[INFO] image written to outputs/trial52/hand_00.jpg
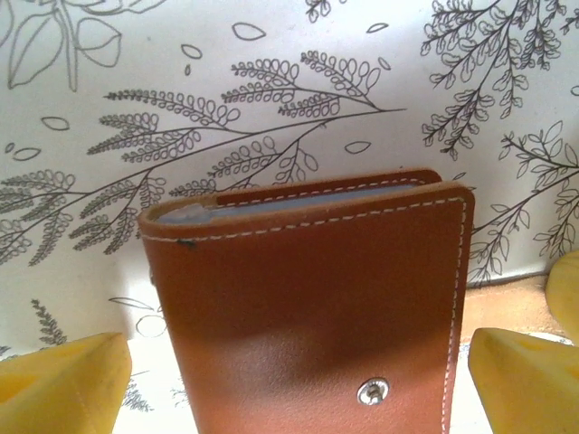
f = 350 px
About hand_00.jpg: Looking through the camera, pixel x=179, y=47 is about 3in away.
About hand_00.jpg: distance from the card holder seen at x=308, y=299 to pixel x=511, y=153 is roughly 3in
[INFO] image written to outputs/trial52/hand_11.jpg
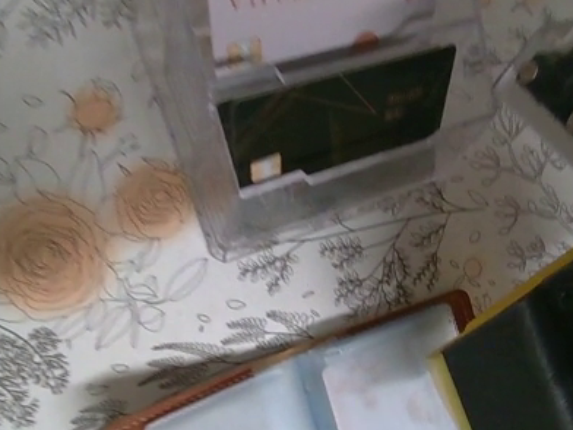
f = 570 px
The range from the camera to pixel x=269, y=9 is 7in.
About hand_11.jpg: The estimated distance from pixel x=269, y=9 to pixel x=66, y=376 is 5in.
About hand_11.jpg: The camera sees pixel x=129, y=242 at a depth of 8in.
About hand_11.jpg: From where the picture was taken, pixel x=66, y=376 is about 7in away.
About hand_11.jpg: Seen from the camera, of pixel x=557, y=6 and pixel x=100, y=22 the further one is pixel x=557, y=6.
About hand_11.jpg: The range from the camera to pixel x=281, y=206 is 8in.
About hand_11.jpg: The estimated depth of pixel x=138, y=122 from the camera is 8in.
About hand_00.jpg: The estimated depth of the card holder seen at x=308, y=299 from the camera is 3in.
